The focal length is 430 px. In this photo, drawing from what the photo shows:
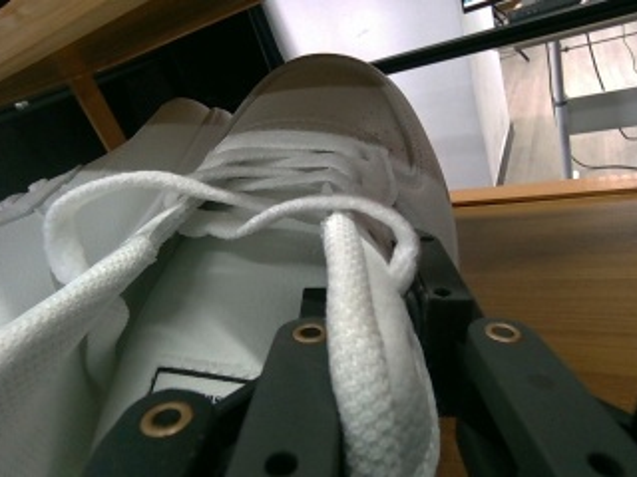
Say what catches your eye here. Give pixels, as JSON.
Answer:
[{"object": "laces", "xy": [221, 199]}]

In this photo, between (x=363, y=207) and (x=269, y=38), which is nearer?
(x=363, y=207)

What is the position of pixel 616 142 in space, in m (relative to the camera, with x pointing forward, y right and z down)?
(1.889, 1.362, -0.442)

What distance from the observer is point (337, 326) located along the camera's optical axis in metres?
0.071

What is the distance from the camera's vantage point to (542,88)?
2.677 m

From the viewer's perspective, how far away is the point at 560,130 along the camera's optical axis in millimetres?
1602

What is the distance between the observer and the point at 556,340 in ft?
0.625

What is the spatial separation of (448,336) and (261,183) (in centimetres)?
7.7

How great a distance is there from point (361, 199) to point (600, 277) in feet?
0.557

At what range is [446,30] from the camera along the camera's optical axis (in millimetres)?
1491

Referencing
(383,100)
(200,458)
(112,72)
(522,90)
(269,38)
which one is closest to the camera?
(200,458)

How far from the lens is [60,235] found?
0.133m

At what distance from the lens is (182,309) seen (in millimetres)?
125

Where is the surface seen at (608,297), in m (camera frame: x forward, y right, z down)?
(0.199, 0.140, 0.028)

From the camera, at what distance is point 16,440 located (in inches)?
3.12

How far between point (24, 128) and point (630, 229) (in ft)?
4.394

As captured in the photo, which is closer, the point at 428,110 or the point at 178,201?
the point at 178,201

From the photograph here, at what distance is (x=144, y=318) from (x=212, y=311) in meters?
0.018
